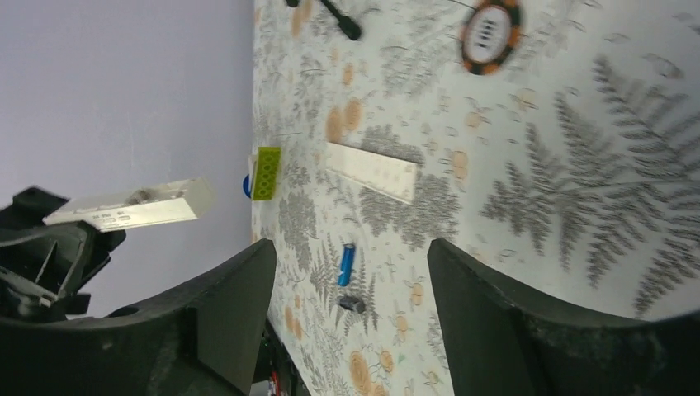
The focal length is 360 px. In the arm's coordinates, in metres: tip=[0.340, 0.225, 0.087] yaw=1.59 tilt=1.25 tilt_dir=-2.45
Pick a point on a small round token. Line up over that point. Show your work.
Small round token: at (489, 33)
Spot straight below the gripper: (495, 232)
Gap right in the image ≈ -0.002 m
Gap up in the image ≈ 0.104 m
Image right, in the arm's axes = (cos(yaw), sin(yaw)) = (cos(1.59), sin(1.59)) = (-0.019, 1.000)
Image up, in the arm's axes = (-sin(yaw), cos(yaw)) = (-1.000, -0.019)
Move = gap right × image right + gap up × image up = -0.002 × (-0.019, 1.000) + 0.104 × (-1.000, -0.019) = (-0.104, -0.004) m
Target = tip + move = (0.340, 0.225) + (-0.104, -0.004) = (0.236, 0.221) m
Distance to move = √((-0.104)² + (-0.004)²) = 0.104 m
Already lined up (within 0.02 m)? 0.104 ≥ 0.02, so no
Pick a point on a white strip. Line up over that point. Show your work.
White strip: at (385, 173)
Spot straight below the gripper: (495, 232)
Gap right in the image ≈ -0.104 m
Gap up in the image ≈ 0.035 m
Image right, in the arm's axes = (cos(yaw), sin(yaw)) = (cos(1.59), sin(1.59)) = (-0.019, 1.000)
Image up, in the arm's axes = (-sin(yaw), cos(yaw)) = (-1.000, -0.019)
Move = gap right × image right + gap up × image up = -0.104 × (-0.019, 1.000) + 0.035 × (-1.000, -0.019) = (-0.033, -0.105) m
Target = tip + move = (0.340, 0.225) + (-0.033, -0.105) = (0.307, 0.120) m
Distance to move = √((-0.033)² + (-0.105)²) = 0.110 m
Already lined up (within 0.02 m)? 0.110 ≥ 0.02, so no
